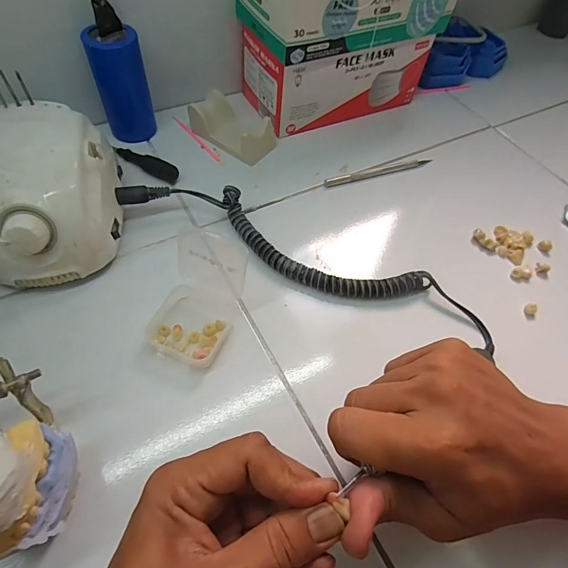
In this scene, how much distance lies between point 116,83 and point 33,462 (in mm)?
340

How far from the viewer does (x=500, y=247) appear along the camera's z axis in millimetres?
373

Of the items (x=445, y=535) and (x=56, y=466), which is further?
(x=56, y=466)

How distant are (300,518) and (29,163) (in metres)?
0.300

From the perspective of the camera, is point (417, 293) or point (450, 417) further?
point (417, 293)

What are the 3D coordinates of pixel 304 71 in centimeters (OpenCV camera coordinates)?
(2.1, -21.5, 38.8)

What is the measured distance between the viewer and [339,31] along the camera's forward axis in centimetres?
36.4

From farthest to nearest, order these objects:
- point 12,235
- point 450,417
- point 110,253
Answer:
1. point 110,253
2. point 12,235
3. point 450,417

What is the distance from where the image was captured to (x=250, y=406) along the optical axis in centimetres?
28.1

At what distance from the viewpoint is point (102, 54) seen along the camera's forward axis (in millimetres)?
352

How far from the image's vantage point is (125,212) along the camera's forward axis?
36.2 cm

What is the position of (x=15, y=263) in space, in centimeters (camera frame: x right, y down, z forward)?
(-20.2, -1.5, 28.9)

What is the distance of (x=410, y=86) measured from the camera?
47.3cm

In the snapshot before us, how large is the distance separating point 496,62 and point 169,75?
446 mm

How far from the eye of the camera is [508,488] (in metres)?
0.183

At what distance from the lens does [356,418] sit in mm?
198

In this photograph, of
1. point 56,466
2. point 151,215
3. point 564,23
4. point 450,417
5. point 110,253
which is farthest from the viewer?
point 564,23

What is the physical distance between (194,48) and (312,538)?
0.543 metres

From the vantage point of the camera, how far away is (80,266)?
0.306 meters

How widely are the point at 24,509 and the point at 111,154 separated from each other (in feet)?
0.941

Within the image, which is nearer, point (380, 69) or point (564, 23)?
point (380, 69)

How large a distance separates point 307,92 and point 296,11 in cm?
8.3

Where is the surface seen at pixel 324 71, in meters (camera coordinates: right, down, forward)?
(0.042, -0.221, 0.399)
